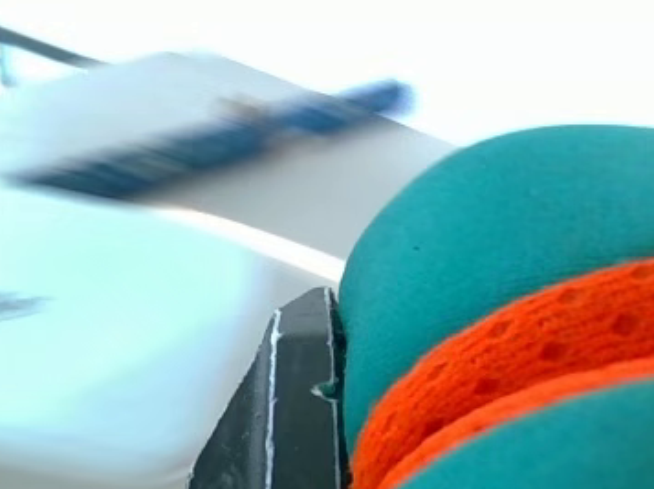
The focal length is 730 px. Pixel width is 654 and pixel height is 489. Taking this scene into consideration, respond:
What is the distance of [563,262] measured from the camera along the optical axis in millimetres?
65

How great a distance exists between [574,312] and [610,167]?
1.8 cm

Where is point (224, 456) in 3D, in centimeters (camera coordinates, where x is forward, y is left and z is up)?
(6.9, 1.0, -2.0)

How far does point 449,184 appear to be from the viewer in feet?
0.26

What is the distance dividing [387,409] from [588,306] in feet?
0.06

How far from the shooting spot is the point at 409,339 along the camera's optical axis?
68 mm

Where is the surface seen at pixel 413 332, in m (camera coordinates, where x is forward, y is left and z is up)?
(0.069, -0.008, -0.008)

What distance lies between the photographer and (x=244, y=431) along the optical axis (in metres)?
0.07

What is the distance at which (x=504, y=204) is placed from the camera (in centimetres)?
7.2

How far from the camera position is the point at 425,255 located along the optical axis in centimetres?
7.4

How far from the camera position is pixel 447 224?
7.4cm

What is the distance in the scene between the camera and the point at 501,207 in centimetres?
7.2

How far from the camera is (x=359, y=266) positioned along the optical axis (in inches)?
3.31

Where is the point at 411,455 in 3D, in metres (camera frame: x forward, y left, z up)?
(0.058, -0.007, -0.017)
